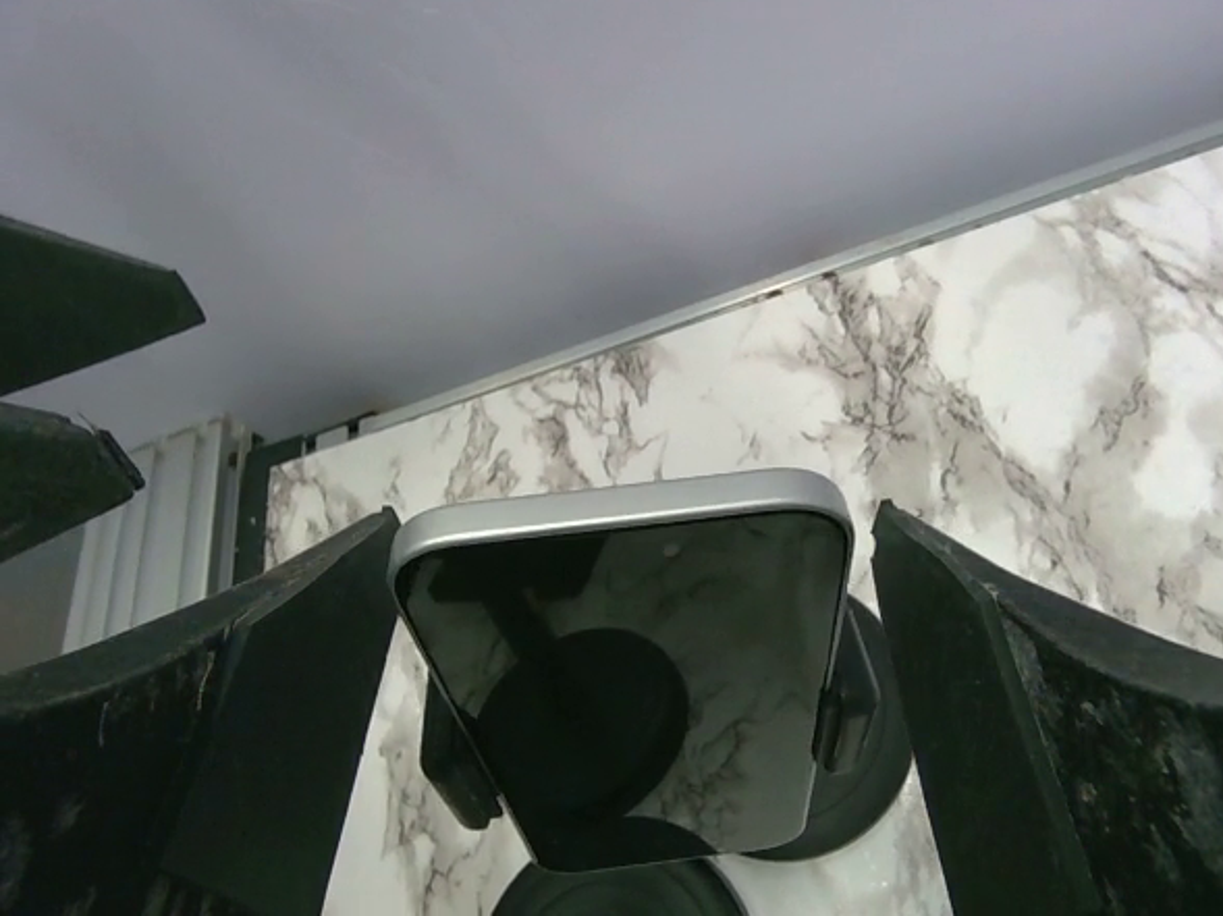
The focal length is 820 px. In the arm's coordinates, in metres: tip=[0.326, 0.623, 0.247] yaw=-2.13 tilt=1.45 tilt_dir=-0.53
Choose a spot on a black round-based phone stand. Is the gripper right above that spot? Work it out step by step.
Black round-based phone stand: pixel (852, 800)
Where the gripper would land: (780, 760)
Error right in the image ≈ 0.027 m
Error up in the image ≈ -0.019 m
Image right, in the arm's axes = (cos(yaw), sin(yaw)) = (cos(-2.13), sin(-2.13)) = (-0.531, -0.848)
Image up, in the arm's axes = (-sin(yaw), cos(yaw)) = (0.848, -0.531)
Move = error right · image right + error up · image up = 0.027 · (-0.531, -0.848) + (-0.019) · (0.848, -0.531) = (-0.030, -0.013) m
New position = tip + move = (0.326, 0.623) + (-0.030, -0.013) = (0.296, 0.610) m
Distance to move = √((-0.030)² + (-0.013)²) = 0.033 m
Lined up (within 0.02 m)? 0.033 ≥ 0.02, so no
